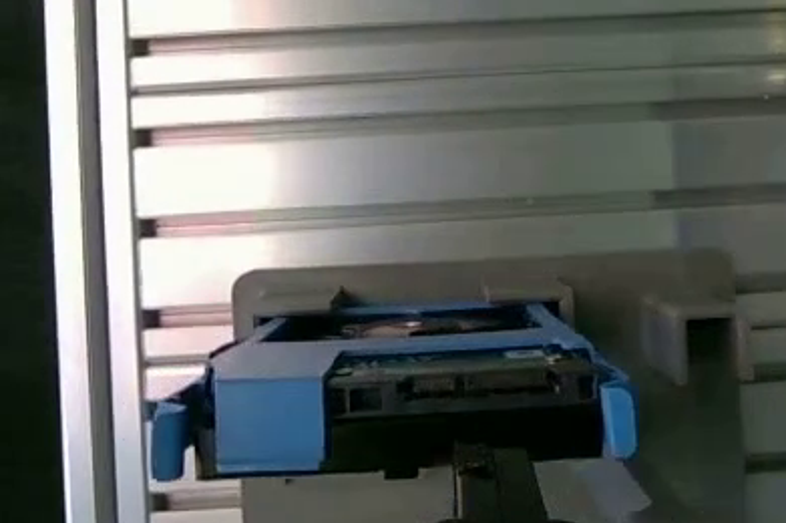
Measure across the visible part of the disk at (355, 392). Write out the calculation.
True span ≈ 11.5 cm
Edge pixels: (163, 399), (627, 384)
Apparent span = √((627 − 163)² + (399 − 384)²) = 464 px
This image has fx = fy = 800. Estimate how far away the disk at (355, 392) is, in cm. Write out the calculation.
Depth = focal length × true span / apparent span = 800 × 11.5 / 464 = 19.8 cm
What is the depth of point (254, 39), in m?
0.353
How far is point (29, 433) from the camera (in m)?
1.149
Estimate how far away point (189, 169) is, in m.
0.350
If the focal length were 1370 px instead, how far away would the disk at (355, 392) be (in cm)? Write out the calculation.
Depth = focal length × true span / apparent span = 1370 × 11.5 / 464 = 34.0 cm
